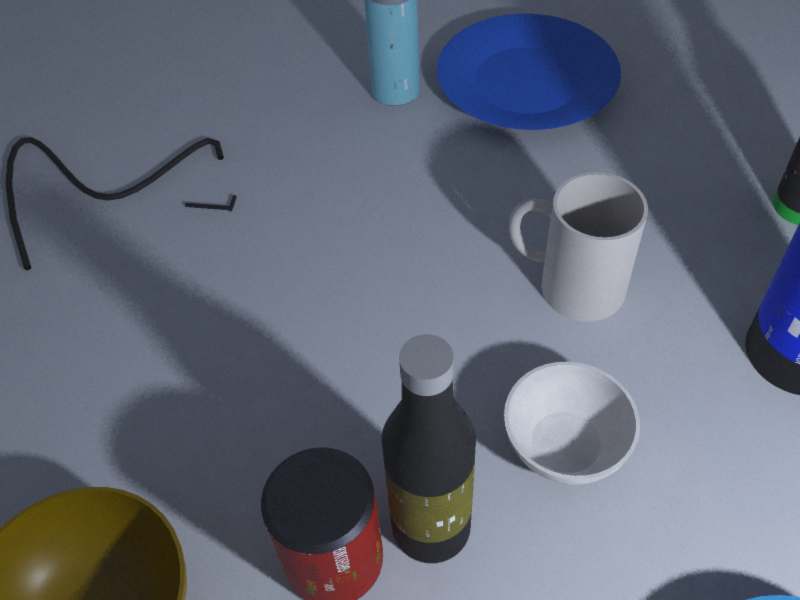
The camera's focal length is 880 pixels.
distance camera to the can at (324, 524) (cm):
55.3
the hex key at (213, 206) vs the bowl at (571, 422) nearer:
bowl
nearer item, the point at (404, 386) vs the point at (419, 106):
point at (404, 386)
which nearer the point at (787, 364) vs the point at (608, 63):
point at (787, 364)
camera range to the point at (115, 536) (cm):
64.9
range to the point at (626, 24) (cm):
103.1
